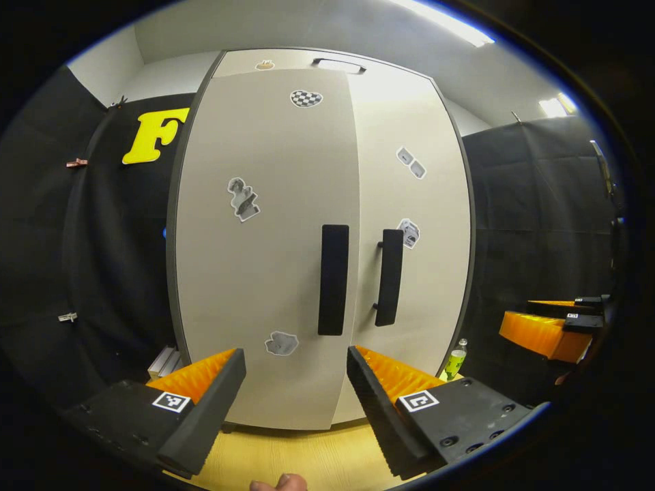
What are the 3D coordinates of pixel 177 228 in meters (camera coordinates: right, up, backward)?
(-0.185, 0.026, -0.223)

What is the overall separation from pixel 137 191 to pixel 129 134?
1.097 feet

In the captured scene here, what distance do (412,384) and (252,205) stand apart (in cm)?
23.6

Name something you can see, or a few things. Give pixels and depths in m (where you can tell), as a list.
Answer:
- tall pale shoe cabinet [269, 170]: 0.230 m
- small green-labelled bottle [456, 359]

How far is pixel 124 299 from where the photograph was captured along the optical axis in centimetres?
53.4

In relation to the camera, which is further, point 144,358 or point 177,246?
point 144,358

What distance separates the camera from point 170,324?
2.052ft

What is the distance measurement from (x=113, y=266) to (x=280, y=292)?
79.0 cm

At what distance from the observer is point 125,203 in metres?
0.54

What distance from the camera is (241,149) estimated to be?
227mm

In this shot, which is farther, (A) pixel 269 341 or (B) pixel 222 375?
(A) pixel 269 341

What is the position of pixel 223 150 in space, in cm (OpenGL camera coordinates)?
(-12.5, 13.7, -22.5)

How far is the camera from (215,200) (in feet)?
0.74

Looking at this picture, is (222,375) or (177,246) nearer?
(222,375)

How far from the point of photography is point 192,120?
0.22 meters

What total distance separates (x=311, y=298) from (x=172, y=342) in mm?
795

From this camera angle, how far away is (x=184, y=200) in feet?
0.73

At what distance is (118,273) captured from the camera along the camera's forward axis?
52.7 centimetres
